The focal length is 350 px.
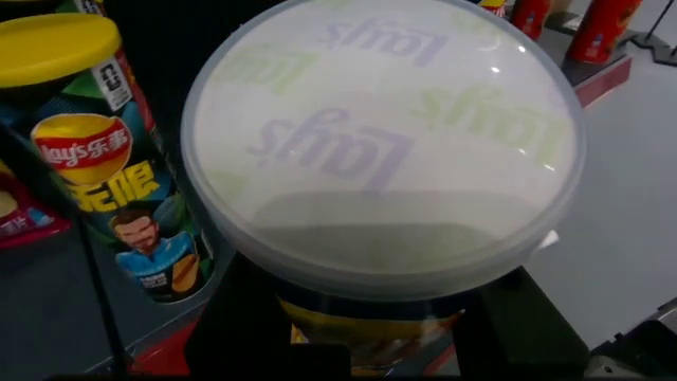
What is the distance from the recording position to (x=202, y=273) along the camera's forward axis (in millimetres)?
273

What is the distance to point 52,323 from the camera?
269 mm

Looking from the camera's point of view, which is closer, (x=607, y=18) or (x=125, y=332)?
(x=125, y=332)

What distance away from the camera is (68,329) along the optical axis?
0.27 meters

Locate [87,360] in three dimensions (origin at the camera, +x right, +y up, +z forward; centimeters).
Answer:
(-18.2, -12.0, 24.8)

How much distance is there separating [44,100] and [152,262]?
12.2 cm

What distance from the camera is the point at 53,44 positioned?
150 millimetres

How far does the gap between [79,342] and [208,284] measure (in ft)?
0.33

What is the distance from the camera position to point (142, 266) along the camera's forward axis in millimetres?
233

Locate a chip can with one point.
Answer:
(382, 148)

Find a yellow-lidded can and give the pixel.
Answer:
[101, 168]

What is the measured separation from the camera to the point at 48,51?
14.7cm

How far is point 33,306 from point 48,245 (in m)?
0.07

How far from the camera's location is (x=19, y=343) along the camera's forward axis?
0.852ft

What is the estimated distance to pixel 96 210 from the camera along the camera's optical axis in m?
0.20

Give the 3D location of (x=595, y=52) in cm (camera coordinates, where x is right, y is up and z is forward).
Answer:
(45.0, 25.0, 59.7)

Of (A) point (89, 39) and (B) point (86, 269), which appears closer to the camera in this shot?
(A) point (89, 39)

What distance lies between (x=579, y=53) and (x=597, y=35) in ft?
0.12

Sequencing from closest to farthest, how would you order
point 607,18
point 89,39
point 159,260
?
point 89,39 → point 159,260 → point 607,18
